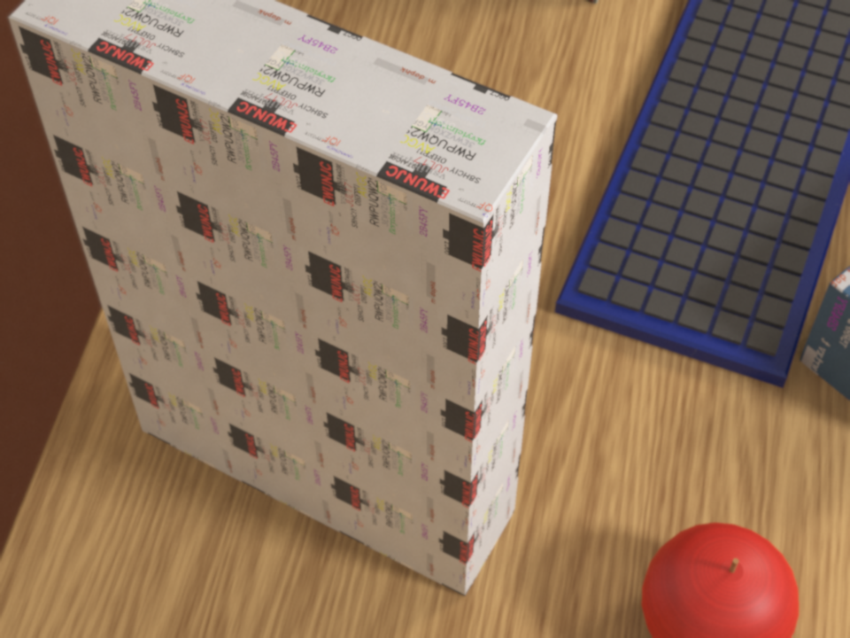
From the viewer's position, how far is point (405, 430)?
61.6 cm

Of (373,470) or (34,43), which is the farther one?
(373,470)

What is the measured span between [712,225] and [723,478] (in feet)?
0.510

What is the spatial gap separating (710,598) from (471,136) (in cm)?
26.9

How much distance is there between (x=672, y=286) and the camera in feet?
2.643

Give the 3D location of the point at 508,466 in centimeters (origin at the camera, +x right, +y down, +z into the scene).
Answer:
(3.9, 6.9, 68.4)

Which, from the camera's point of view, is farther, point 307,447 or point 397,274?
point 307,447

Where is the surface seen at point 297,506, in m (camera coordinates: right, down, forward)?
(-0.065, 0.095, 0.744)

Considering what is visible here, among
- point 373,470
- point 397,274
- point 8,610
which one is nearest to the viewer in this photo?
point 397,274

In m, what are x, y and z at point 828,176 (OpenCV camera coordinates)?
(0.235, -0.083, 0.853)

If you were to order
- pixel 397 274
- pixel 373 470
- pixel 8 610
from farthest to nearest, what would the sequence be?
pixel 8 610 → pixel 373 470 → pixel 397 274

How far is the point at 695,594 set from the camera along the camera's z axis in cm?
65.5

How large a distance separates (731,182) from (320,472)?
0.312 metres

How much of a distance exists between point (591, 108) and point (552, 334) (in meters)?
0.170

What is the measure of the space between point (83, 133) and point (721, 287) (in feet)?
1.262

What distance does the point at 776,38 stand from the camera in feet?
2.991

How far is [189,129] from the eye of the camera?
1.713ft

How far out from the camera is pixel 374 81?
0.508 meters

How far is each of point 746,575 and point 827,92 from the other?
0.355m

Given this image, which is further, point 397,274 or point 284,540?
point 284,540

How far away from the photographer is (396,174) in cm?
48.4

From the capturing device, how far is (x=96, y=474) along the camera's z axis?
760 millimetres

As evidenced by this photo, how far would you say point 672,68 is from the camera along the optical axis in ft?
2.957
